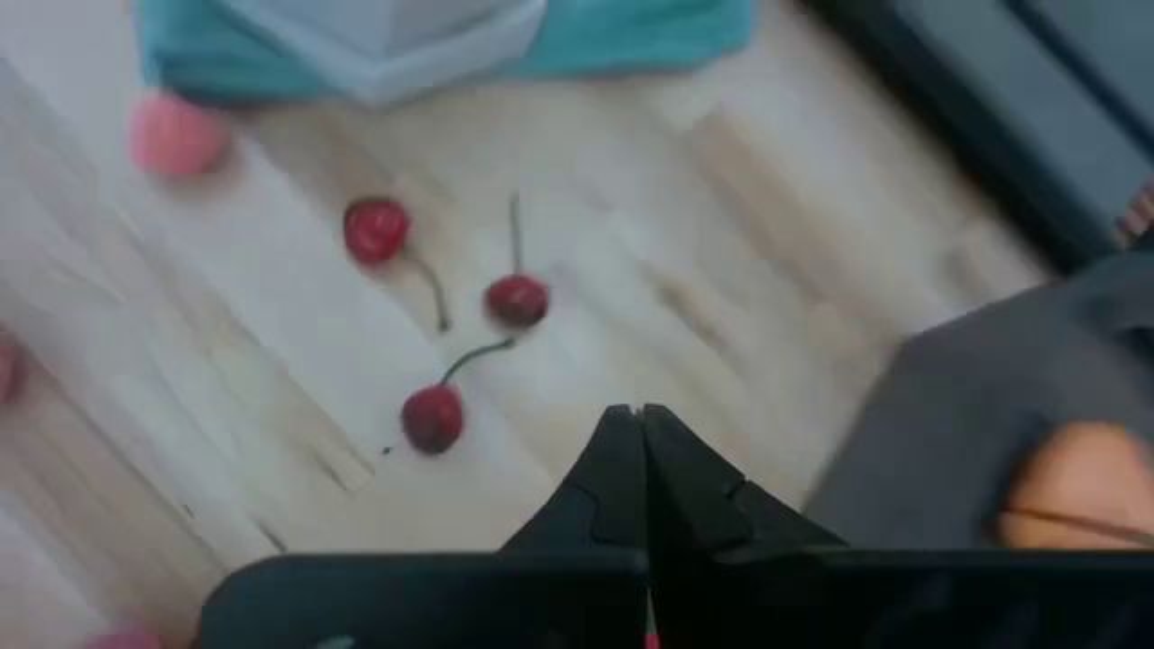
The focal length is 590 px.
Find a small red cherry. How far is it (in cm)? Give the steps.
Pixel: (379, 222)
Edge pixels: (377, 199), (377, 264)
Size in the image = 264 - 199 = 65 px
Actual size ≈ 2.2 cm
Distance from the camera = focal length · actual size / size in the image = 590 · 2.2 / 65 = 20.0 cm
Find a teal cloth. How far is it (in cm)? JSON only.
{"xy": [206, 56], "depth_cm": 19.9}
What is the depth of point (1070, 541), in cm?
21.3
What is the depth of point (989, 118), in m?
0.260
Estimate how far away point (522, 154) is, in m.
0.233
